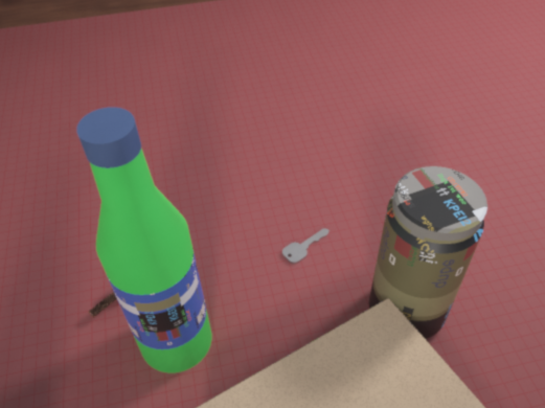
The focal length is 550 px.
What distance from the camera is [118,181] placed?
300 millimetres

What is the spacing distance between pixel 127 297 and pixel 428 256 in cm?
20.2

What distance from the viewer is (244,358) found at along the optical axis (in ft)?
1.463

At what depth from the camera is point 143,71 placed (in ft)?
2.387

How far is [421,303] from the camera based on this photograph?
0.405 metres

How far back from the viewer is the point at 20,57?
758 millimetres

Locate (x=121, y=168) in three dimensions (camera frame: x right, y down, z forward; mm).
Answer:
(-81, -19, 295)

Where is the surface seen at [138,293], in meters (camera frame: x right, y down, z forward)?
(-0.087, 0.058, 0.353)

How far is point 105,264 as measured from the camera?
34.3 centimetres

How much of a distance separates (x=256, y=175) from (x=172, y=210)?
25.3cm

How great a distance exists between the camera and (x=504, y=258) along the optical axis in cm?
50.7

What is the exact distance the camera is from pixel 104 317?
1.561 ft

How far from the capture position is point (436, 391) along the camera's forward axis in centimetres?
36.6

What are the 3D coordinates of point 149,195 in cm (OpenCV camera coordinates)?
(-7.2, -0.5, 31.9)

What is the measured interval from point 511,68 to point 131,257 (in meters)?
0.587
